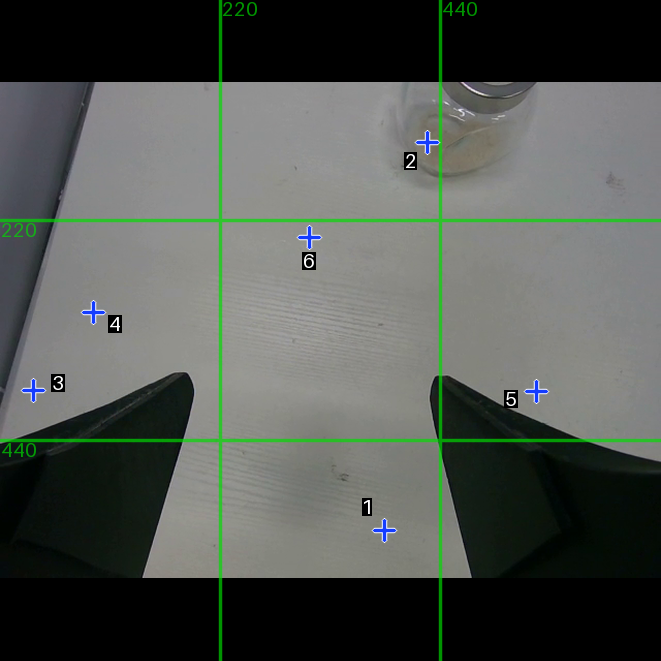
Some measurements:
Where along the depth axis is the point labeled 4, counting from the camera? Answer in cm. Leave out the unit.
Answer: 34.1
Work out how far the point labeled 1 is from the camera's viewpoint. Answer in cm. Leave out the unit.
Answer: 32.6
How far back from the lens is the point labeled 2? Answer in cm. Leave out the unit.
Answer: 31.3
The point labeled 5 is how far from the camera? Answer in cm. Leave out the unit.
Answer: 33.9
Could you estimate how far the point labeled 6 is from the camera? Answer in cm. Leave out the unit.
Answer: 35.0
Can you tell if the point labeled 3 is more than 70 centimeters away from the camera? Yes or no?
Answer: No
